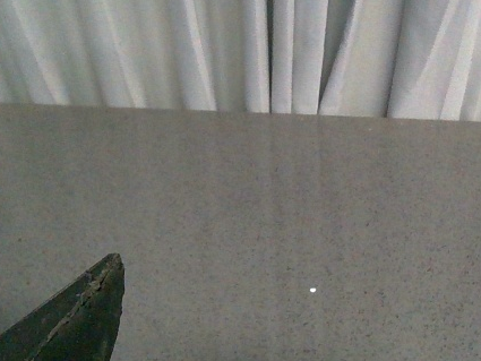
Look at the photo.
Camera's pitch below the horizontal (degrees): 33°
